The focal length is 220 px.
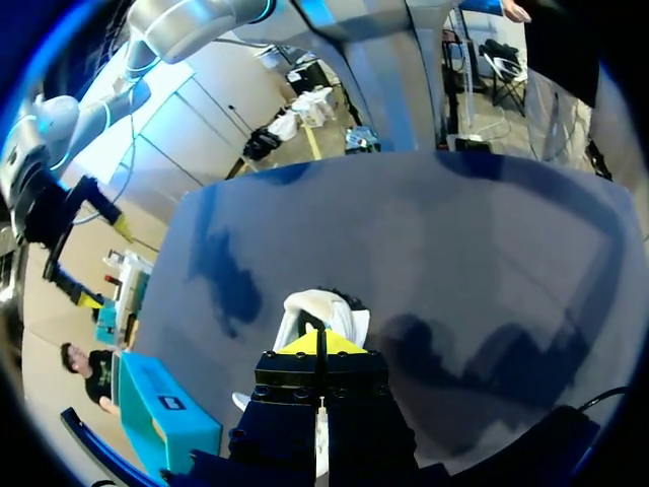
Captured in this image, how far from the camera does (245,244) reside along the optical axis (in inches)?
18.51

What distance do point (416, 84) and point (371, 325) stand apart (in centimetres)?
65.2

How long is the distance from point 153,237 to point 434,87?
7.781ft

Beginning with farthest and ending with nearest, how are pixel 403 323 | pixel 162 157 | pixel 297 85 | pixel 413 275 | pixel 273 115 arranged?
pixel 273 115
pixel 297 85
pixel 162 157
pixel 413 275
pixel 403 323

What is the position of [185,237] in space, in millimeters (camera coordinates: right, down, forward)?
(-481, -36, 639)

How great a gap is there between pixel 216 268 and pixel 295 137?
2044mm

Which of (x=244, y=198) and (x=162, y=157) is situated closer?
(x=244, y=198)

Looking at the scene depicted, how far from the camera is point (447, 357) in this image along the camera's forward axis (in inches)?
8.64

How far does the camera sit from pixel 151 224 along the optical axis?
1.58m

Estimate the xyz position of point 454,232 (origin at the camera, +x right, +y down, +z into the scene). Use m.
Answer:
(0.201, -0.024, 0.283)

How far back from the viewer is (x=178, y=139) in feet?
5.05

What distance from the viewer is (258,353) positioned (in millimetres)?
340

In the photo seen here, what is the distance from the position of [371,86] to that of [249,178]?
0.47 meters

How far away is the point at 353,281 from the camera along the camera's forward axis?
0.33 meters

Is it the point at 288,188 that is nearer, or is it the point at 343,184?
the point at 343,184

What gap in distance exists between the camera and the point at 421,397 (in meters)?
0.21

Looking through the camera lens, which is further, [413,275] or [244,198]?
[244,198]

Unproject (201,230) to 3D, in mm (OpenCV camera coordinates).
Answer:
(-383, -55, 598)

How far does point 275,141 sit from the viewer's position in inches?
82.26

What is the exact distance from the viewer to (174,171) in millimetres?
1633

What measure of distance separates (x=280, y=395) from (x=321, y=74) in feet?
9.14

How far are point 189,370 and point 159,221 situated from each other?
1878 mm

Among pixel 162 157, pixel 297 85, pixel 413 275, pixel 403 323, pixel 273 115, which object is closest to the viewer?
pixel 403 323
